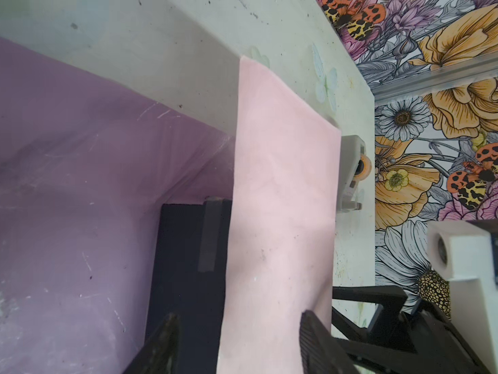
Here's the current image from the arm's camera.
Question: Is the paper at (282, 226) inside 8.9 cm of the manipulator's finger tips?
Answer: Yes

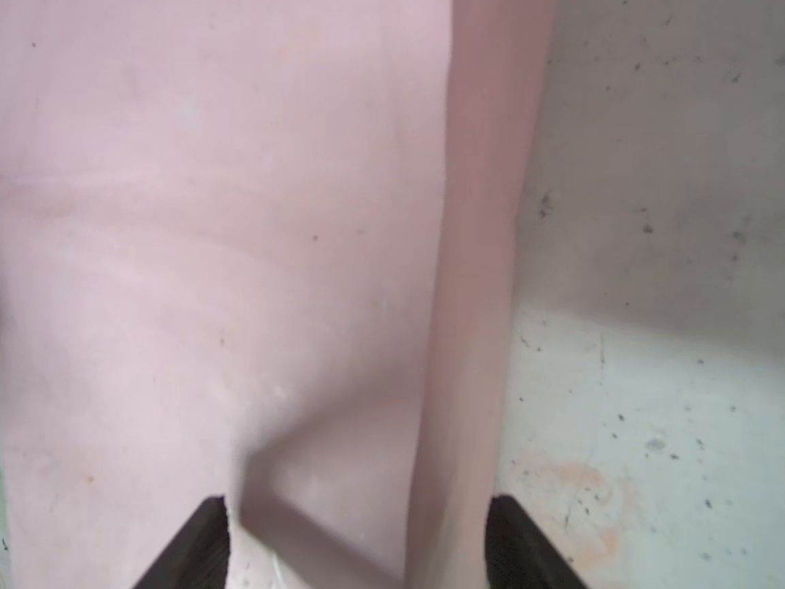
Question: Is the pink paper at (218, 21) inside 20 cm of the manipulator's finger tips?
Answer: Yes

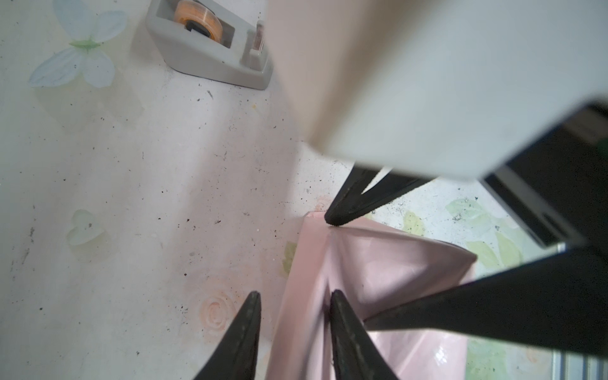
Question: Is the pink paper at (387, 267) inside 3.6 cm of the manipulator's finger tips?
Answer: No

